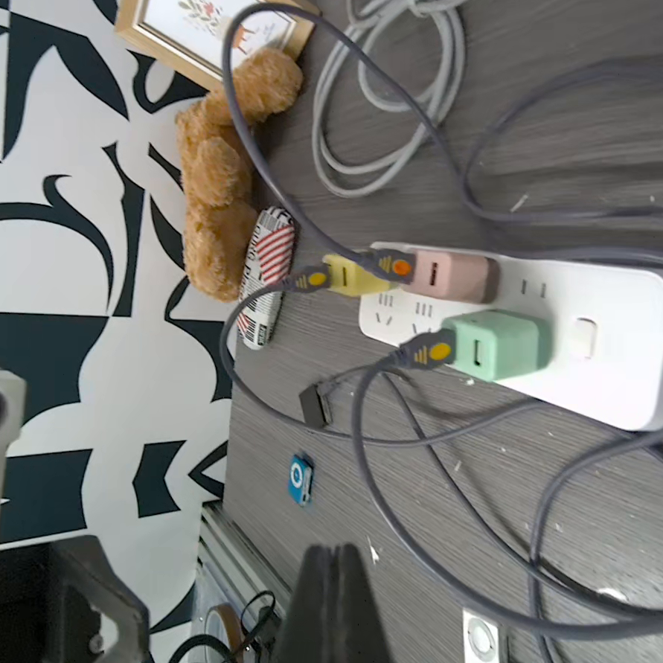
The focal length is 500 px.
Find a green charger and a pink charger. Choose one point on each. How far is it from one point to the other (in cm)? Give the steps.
Green charger: pixel (500, 348), depth ≈ 24.9 cm
Pink charger: pixel (455, 277), depth ≈ 28.6 cm
Gap in the image plane ≈ 3.6 cm
Depth gap = 28.6 - 24.9 = 3.7 cm
Straight-line distance = sqrt(gap in the image plane^2 + depth gap^2) = sqrt(3.6^2 + 3.7^2) = 5.2 cm
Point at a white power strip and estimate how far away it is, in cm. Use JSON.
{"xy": [619, 314], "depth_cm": 24.5}
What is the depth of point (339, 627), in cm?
7.3
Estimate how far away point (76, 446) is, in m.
0.647
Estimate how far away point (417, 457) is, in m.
0.391
